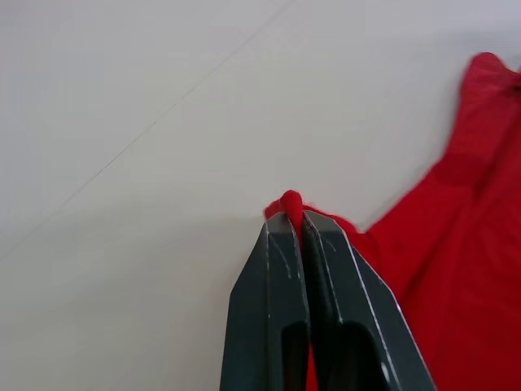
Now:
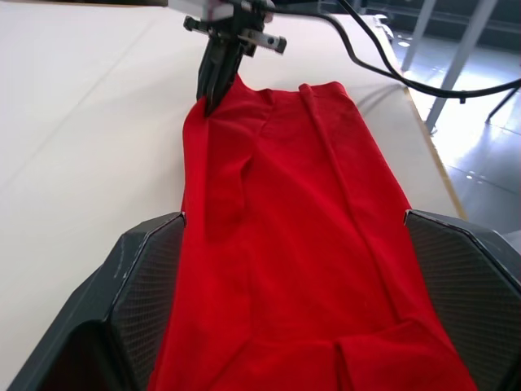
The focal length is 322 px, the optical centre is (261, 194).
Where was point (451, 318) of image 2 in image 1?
on the gripper
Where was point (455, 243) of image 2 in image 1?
on the gripper
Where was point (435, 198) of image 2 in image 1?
out of view
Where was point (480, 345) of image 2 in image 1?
on the gripper
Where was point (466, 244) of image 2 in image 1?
on the gripper
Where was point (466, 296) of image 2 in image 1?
on the gripper
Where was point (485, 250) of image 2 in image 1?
on the gripper
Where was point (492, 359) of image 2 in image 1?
on the gripper
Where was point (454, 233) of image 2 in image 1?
on the gripper
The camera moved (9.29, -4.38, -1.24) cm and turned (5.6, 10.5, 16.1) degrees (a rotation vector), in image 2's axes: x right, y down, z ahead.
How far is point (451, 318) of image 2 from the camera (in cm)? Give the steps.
In image 1: it moves with the camera, so can't triangulate
Estimated depth ~ 7.7 cm
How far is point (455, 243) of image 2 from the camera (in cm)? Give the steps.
In image 1: it moves with the camera, so can't triangulate
Estimated depth ~ 7.5 cm
